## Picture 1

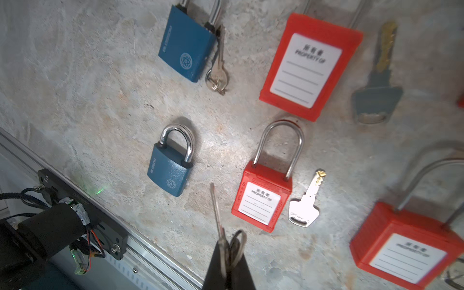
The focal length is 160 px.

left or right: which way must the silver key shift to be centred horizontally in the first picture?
left

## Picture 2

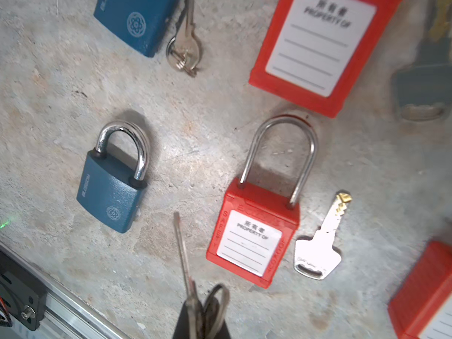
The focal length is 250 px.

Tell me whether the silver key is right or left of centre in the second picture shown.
right

